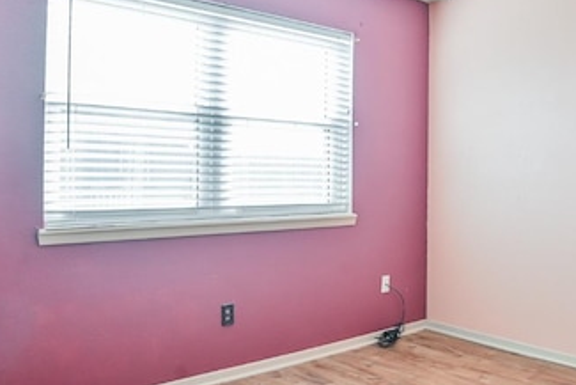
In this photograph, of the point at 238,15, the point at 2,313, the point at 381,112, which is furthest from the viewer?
the point at 381,112

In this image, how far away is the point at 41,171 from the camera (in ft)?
8.89

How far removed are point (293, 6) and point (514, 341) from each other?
248 cm

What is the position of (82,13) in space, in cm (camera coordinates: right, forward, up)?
(-92, 278, 82)

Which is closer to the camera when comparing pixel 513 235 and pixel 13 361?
pixel 13 361

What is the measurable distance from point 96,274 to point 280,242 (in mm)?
987

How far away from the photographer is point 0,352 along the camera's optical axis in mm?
2651

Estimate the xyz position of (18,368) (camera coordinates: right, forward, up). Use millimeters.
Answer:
(-1107, 2686, -735)

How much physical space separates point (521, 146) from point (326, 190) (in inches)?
49.8

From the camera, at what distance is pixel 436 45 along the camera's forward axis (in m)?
3.94

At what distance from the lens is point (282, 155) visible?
11.1 feet

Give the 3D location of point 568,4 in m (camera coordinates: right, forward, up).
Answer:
(1.66, 3.10, 1.12)

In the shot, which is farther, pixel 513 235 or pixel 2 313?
pixel 513 235

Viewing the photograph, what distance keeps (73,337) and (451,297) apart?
235 centimetres

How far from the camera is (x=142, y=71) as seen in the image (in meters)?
2.92

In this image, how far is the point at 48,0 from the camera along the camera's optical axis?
2.70 meters

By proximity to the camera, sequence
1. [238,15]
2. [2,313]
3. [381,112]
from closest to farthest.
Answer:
[2,313] → [238,15] → [381,112]

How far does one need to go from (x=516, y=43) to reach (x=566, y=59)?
0.38 metres

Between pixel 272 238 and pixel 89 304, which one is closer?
pixel 89 304

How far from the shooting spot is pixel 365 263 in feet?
12.3

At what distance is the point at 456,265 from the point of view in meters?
3.84

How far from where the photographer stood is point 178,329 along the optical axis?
3.06 meters

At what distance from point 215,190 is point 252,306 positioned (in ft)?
2.23
